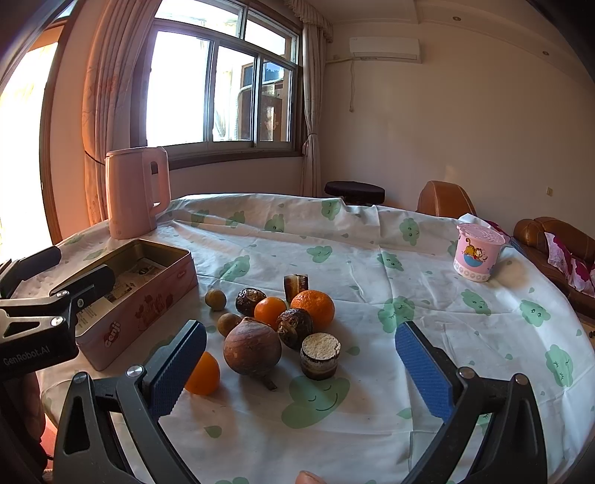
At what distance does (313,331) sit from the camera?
0.222 m

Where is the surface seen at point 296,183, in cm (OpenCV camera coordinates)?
(-3.7, -78.7, 237.6)

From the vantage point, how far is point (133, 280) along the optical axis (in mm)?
290

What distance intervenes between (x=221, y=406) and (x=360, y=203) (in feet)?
6.911

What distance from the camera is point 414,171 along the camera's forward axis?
209.0 cm

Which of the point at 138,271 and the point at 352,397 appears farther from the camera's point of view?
the point at 138,271

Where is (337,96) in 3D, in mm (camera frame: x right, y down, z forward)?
(435, -1839, 2137)

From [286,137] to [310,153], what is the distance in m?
0.316

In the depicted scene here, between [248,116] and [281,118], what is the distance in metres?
0.485

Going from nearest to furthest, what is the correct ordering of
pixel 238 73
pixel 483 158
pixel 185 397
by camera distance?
pixel 185 397
pixel 238 73
pixel 483 158

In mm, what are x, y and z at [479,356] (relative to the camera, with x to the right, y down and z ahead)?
(205, 114, 182)

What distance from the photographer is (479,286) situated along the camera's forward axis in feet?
1.015

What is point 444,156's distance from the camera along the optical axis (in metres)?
1.854

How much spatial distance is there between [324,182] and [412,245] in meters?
2.340

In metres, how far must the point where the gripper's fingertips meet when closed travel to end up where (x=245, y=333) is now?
0.063

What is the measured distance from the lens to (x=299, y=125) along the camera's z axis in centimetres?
216.0

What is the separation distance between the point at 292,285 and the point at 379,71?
2.716 metres

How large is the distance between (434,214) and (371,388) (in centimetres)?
127.5

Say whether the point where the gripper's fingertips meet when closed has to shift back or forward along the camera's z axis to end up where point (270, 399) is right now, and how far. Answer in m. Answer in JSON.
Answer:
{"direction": "forward", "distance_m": 0.029}

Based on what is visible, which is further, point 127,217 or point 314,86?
point 314,86

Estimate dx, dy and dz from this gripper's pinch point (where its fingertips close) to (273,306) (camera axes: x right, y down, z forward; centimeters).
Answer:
(-2.7, 1.4, 9.7)

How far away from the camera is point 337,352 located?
17.4cm

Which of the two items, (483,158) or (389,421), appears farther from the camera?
(483,158)

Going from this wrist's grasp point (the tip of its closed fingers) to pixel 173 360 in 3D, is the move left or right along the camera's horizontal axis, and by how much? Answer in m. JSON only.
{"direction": "left", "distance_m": 0.051}

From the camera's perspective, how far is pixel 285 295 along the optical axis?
11.37 inches

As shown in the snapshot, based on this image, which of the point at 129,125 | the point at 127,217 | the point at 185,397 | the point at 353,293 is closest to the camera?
the point at 185,397

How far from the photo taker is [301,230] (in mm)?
465
